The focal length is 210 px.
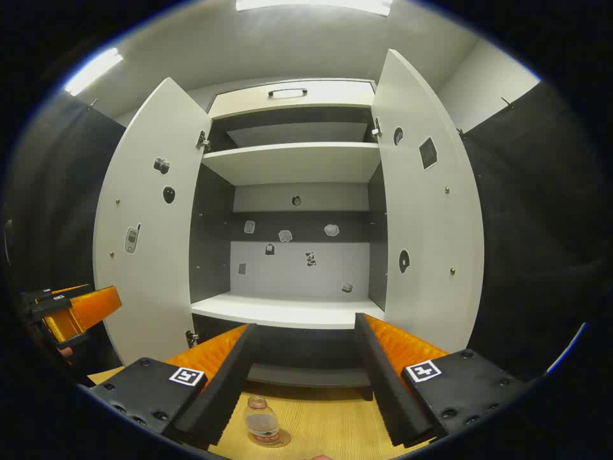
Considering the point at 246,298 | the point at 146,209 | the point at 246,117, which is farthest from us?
the point at 246,298

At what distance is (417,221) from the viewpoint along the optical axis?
0.302 meters

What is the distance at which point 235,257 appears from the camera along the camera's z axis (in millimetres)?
763

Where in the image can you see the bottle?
[262, 421]

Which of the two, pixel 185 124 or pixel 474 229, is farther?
pixel 185 124

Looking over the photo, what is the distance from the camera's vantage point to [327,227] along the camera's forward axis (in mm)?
765

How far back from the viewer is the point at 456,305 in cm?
16.7

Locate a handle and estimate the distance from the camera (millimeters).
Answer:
(288,91), 512 millimeters

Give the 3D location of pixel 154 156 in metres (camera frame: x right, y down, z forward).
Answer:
(-0.320, -0.180, 0.318)

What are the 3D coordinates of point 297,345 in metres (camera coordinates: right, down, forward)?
(-0.033, 0.503, 0.670)

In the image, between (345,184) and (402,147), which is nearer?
(402,147)

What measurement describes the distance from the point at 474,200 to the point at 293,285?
691 mm

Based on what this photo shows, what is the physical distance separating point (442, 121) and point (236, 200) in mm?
757

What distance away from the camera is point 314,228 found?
2.520 feet

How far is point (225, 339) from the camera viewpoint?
0.109 meters

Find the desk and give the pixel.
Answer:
(333, 421)

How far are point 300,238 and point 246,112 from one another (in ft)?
1.776

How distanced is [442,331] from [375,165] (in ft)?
1.800

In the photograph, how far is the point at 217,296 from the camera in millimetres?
631

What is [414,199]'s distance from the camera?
0.308 m
